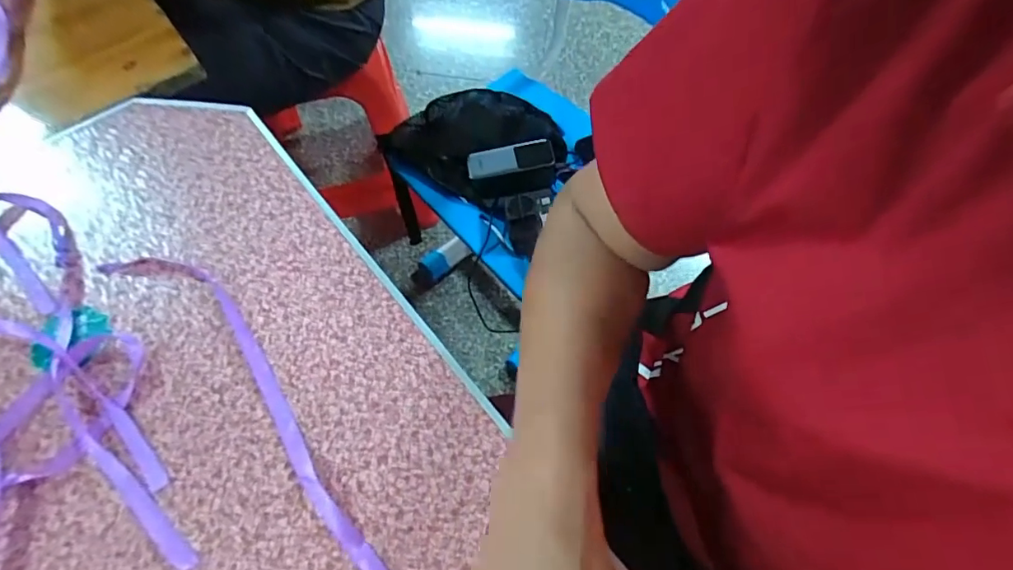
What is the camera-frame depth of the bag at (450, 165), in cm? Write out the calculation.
Edge pixels: (378, 138), (531, 254)
True size parallel to the image plane ~ 31.1 cm
Size in the image = sqrt((531 - 378)**2 + (254 - 138)**2) = 192 px
Focal length ~ 520 px
Distance from the camera = focal length * true size / size in the image = 520 * 31.1 / 192 = 84.2 cm
